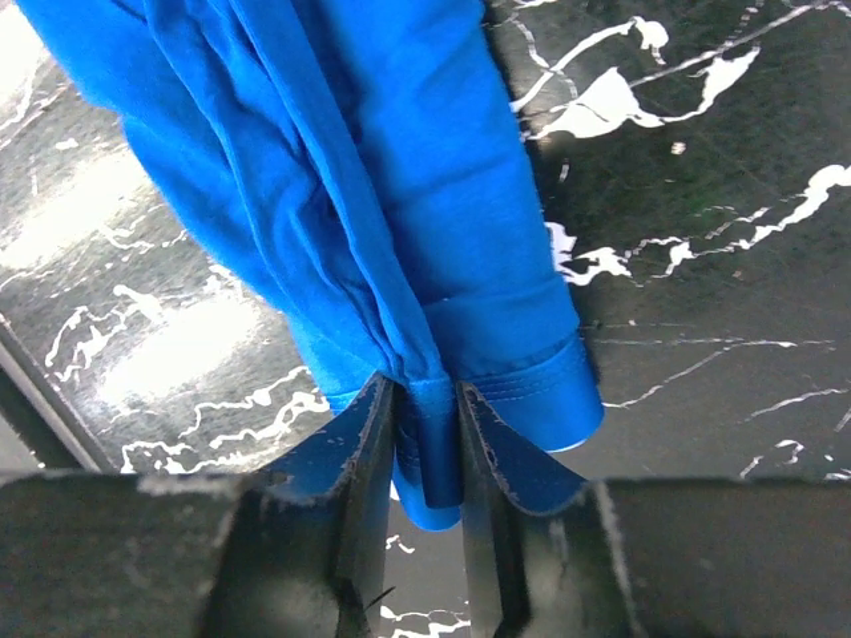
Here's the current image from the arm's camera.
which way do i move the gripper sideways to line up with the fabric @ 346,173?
Left.
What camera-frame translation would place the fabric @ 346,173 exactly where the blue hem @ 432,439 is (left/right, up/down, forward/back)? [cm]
Right by 2.0 cm; down by 6.1 cm; forward by 0.6 cm.
